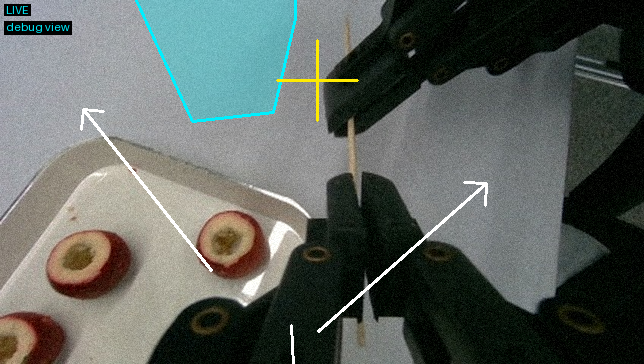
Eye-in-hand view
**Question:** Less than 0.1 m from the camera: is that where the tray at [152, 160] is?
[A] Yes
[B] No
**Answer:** B

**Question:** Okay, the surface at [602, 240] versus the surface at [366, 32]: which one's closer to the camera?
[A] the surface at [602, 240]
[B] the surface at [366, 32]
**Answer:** B

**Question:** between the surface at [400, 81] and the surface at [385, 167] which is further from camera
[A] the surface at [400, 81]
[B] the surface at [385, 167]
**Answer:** B

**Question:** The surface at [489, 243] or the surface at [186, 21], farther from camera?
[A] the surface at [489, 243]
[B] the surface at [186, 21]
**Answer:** B

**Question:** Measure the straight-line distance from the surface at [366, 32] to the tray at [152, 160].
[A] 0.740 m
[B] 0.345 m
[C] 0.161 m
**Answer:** C

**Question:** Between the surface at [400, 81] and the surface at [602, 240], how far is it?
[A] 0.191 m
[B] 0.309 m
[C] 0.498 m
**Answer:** B

